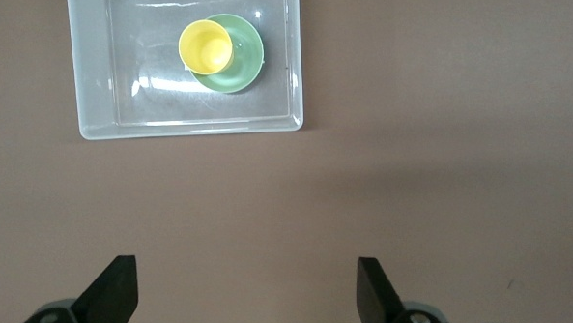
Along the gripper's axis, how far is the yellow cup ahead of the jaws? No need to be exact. 409 mm
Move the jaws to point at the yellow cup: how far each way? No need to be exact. 89 mm left, then 163 mm up
